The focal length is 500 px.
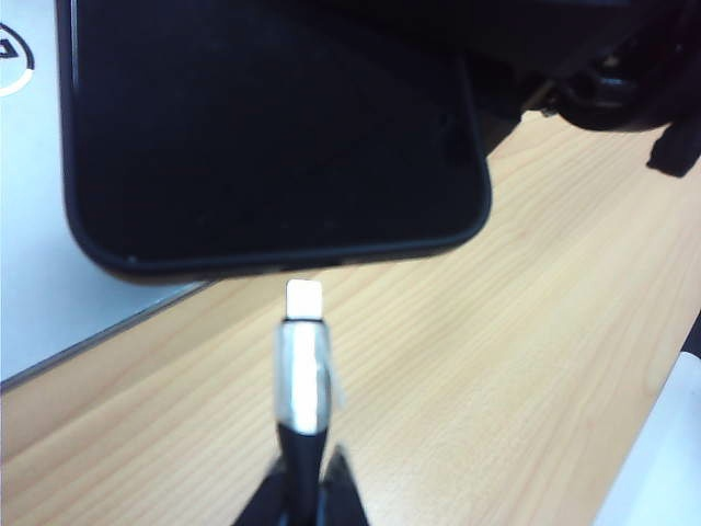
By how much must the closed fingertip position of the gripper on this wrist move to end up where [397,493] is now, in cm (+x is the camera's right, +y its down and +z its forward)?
(2.5, 5.7, 11.2)

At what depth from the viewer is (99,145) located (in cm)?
8.3

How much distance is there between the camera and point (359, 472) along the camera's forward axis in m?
0.203

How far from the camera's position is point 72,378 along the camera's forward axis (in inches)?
6.62

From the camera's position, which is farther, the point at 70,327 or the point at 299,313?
the point at 70,327

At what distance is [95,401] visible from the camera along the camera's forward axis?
0.169 meters

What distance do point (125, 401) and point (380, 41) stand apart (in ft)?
0.474

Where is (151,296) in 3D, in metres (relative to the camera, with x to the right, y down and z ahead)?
(-0.073, 0.011, 0.174)

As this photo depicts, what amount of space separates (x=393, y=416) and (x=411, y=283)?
7.1 cm

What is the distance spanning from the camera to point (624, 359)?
0.318 meters

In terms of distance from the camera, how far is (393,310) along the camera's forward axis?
0.810 feet

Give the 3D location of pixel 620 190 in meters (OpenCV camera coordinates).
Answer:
(0.215, -0.061, 0.414)

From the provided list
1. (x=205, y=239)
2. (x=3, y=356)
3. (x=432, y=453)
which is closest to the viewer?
(x=205, y=239)

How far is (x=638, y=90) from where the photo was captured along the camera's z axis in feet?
0.392

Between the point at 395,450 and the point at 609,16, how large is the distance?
0.587 ft

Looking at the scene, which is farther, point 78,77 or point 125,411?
point 125,411

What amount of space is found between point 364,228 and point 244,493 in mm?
131

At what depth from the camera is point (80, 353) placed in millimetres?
167

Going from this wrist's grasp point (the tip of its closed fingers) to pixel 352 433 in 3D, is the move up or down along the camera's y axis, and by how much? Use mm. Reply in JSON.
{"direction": "down", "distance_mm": 33}

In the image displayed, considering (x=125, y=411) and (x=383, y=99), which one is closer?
(x=383, y=99)

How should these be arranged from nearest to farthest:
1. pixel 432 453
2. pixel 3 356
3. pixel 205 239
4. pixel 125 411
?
pixel 205 239, pixel 3 356, pixel 125 411, pixel 432 453

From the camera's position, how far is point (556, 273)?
324 mm

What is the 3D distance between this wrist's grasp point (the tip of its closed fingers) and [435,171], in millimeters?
61

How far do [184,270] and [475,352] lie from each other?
8.09 inches

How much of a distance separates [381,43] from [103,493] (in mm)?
157

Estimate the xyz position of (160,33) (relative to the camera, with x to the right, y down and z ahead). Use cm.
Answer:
(-3.6, -4.2, 9.1)

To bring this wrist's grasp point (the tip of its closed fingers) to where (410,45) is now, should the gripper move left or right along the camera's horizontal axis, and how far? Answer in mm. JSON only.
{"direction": "right", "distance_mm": 20}
